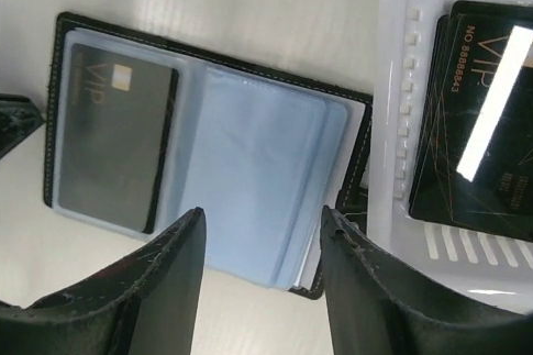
What's the range from the camera to the card holder at (187,128)?
Options: 41 mm | 198 mm | 90 mm

198 mm

What does the dark credit card at (118,100) measure lengthwise?
Options: 169 mm | 239 mm | 120 mm | 85 mm

85 mm

Find the distance between the dark credit card at (118,100) and the camera.
Options: 202 mm | 669 mm | 367 mm | 111 mm

202 mm

